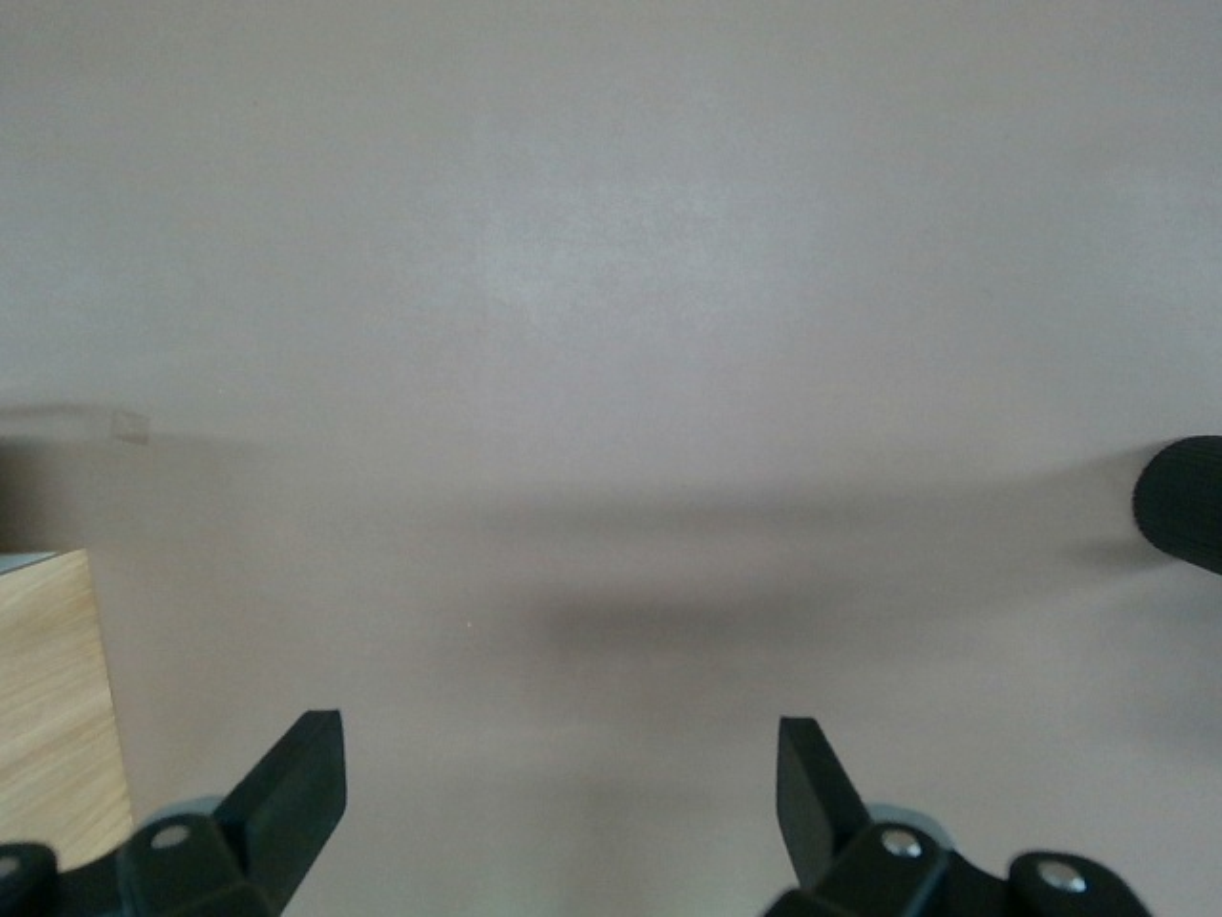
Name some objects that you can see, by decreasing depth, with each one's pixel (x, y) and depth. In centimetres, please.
1. light wooden block: [63, 786], 54.8 cm
2. black cylindrical object: [1177, 501], 51.0 cm

